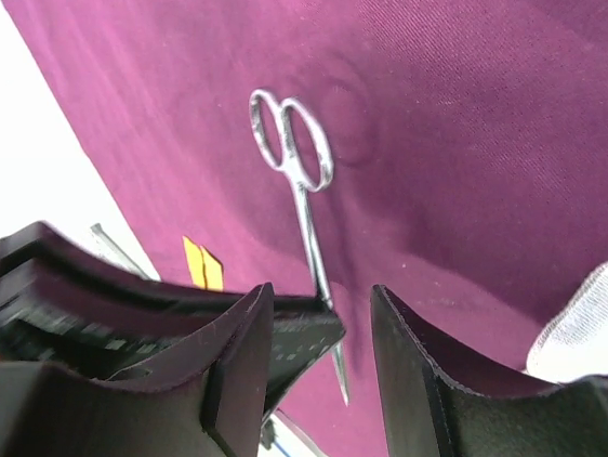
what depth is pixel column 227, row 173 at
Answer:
It's about 23.6 cm away.
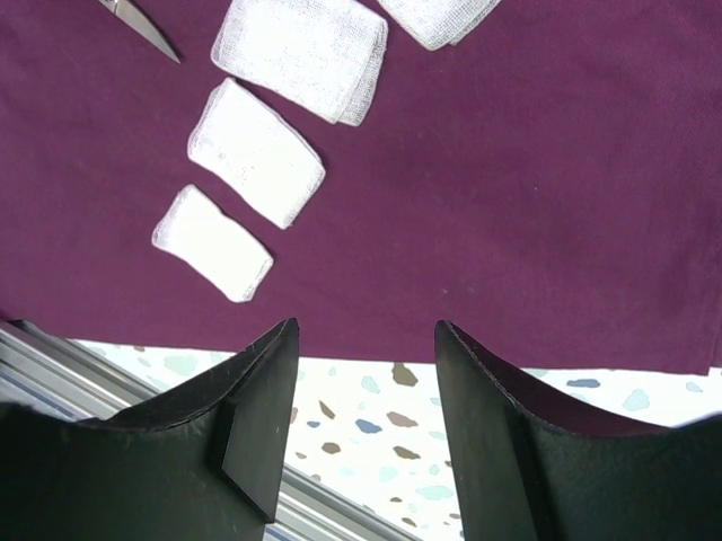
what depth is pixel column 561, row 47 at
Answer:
It's about 16.8 cm away.
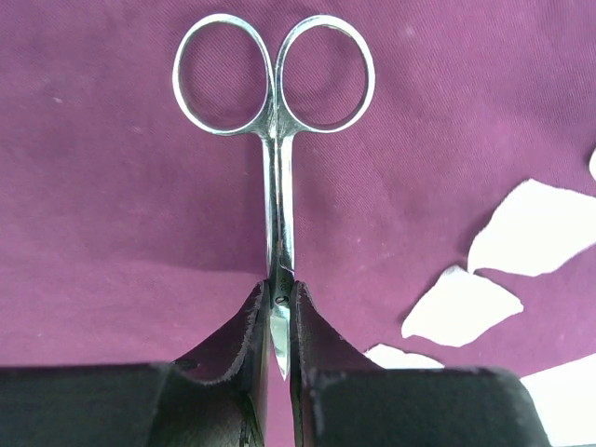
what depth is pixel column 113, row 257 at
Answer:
It's about 13.5 cm away.
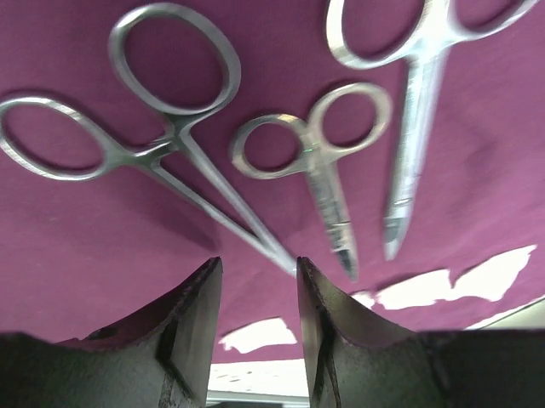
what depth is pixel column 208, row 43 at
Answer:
It's about 7.9 cm away.
